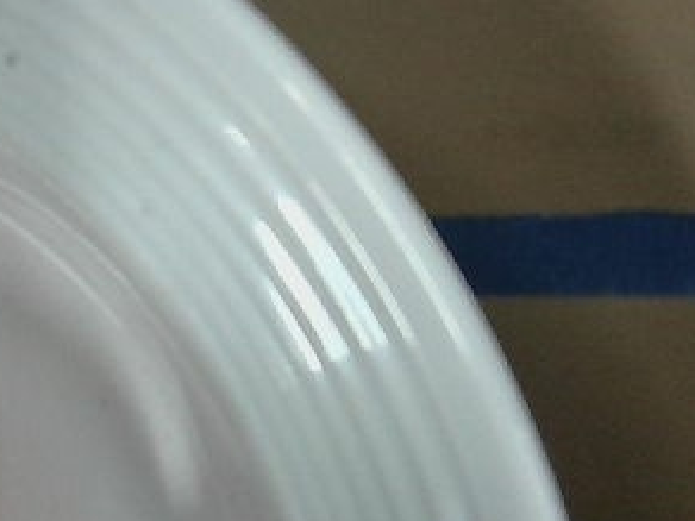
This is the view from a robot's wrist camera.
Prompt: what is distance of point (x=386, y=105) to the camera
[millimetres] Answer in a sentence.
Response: Point (x=386, y=105) appears at a camera distance of 134 millimetres.

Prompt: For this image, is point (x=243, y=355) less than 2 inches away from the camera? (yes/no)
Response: no

